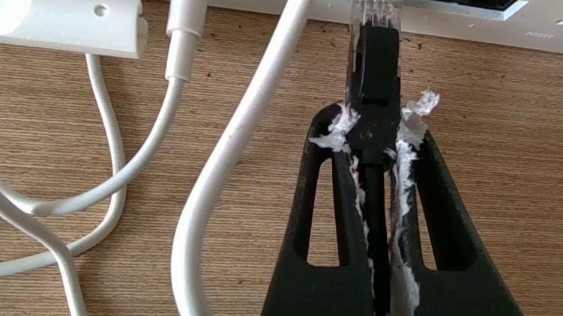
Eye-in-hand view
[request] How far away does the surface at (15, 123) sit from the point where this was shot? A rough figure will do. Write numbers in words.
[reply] Thirteen centimetres
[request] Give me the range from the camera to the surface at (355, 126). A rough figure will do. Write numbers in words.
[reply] Ten centimetres
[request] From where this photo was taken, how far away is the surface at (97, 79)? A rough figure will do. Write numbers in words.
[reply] Fourteen centimetres
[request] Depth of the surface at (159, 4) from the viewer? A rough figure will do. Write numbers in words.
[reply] Fourteen centimetres
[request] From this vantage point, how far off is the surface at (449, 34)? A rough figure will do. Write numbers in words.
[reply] Fifteen centimetres
